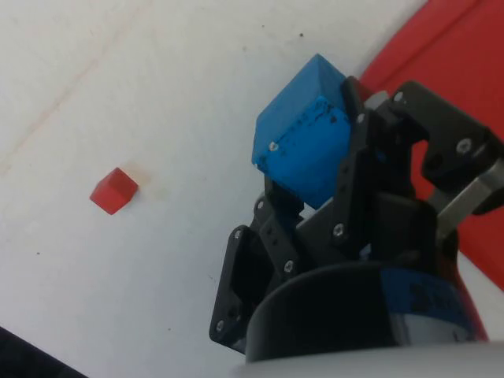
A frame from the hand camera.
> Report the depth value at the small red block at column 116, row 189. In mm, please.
462
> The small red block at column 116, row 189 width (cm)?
3.8
